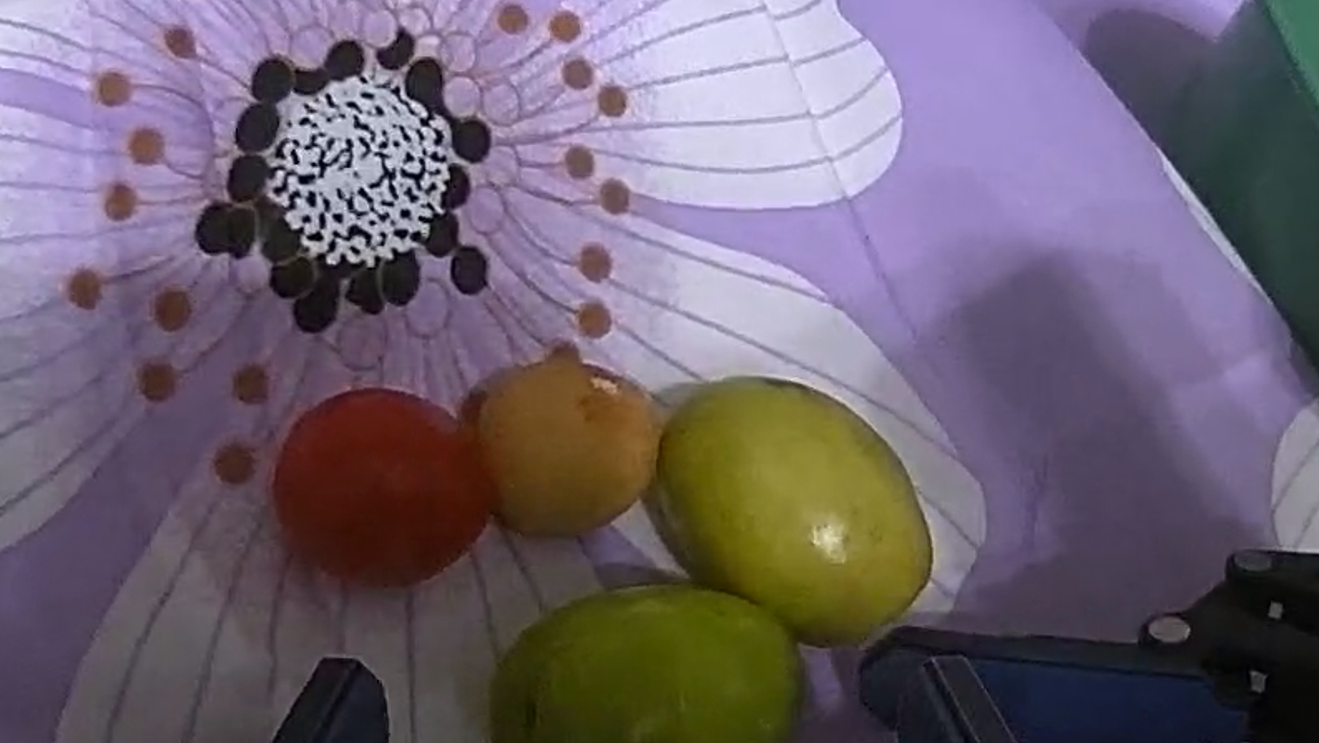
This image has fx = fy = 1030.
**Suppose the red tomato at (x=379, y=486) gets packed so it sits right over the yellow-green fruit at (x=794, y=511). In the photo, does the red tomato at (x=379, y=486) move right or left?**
right

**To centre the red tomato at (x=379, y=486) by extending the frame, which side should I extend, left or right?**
left

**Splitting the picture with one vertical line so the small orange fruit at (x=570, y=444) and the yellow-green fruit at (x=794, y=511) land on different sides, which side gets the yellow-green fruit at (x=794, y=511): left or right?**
right

